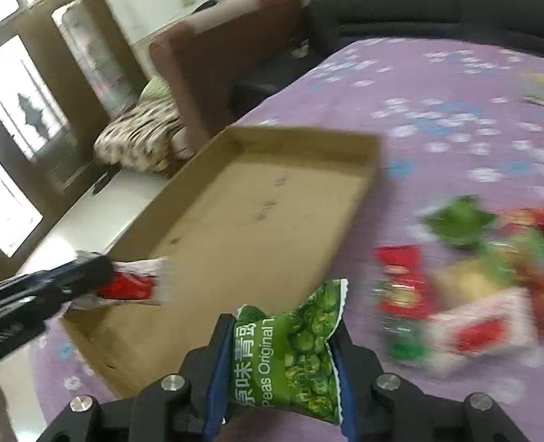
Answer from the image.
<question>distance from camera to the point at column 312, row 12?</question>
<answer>136.9 cm</answer>
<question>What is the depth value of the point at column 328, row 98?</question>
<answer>43.6 cm</answer>
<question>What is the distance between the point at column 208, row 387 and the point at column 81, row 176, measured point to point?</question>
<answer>318.0 cm</answer>
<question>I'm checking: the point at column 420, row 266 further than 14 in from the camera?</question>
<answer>No</answer>
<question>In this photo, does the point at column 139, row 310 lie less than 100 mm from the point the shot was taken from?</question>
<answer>No</answer>
